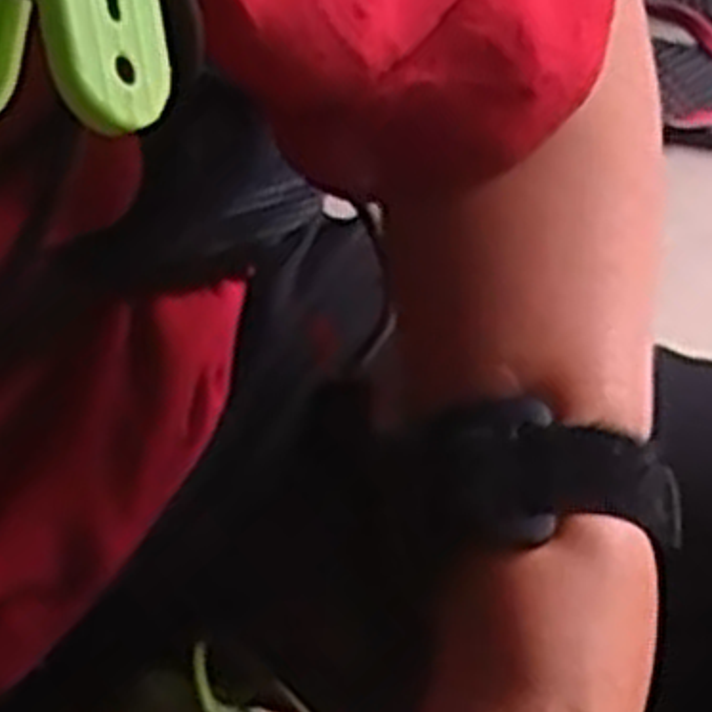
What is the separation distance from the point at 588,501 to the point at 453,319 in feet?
0.190

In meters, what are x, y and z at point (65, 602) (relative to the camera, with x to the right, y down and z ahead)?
(-0.090, 0.076, 0.434)

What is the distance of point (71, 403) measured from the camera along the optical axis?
436mm

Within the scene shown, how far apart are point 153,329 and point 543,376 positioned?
0.561 feet

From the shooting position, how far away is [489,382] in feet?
1.113

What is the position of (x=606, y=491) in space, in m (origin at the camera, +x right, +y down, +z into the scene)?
(0.058, 0.032, 0.325)

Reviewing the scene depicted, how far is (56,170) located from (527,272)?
139mm

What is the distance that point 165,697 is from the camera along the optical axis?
1.550 feet

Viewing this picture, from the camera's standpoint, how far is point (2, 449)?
42.4 cm

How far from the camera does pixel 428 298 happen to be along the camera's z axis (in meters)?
0.357

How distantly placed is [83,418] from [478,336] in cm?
15.2

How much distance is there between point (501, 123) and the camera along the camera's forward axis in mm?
342

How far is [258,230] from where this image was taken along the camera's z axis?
1.595 feet

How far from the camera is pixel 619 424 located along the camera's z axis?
33.3cm

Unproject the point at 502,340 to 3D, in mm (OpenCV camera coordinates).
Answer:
(35, -4, 337)

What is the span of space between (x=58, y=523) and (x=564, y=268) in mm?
183

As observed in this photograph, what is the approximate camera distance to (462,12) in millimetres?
323

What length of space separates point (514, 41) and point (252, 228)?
0.562 feet
